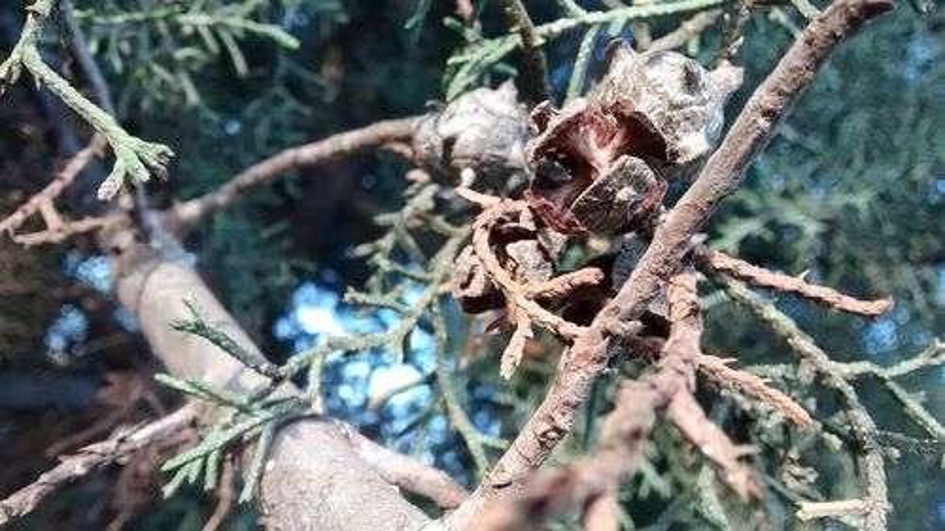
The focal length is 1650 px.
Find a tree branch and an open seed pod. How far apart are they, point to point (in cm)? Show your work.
Tree branch: at (790, 284), depth ≈ 23.6 cm
Open seed pod: at (594, 167), depth ≈ 24.3 cm
Gap across the image ≈ 3.3 cm
Depth gap = 24.3 - 23.6 = 0.7 cm
Total distance = √(gap across the image² + depth gap²) = √(3.3² + 0.7²) = 3.4 cm
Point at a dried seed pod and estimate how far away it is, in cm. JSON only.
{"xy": [670, 101], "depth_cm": 24.6}
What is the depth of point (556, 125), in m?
0.239
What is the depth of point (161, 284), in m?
0.351
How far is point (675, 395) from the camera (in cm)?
17.8
